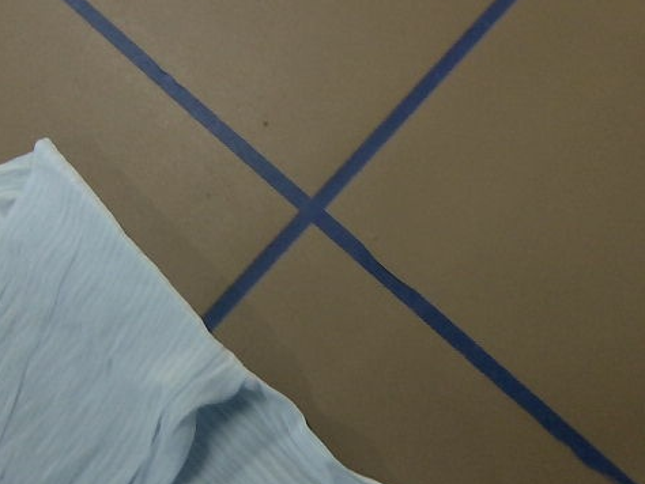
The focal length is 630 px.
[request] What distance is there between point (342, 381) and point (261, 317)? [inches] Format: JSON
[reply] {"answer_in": 2.2}
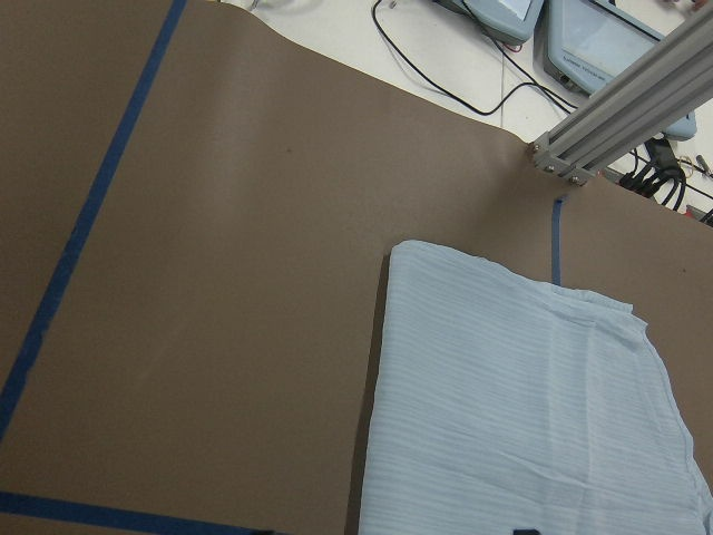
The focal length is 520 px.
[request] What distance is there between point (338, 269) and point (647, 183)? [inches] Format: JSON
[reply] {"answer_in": 20.6}
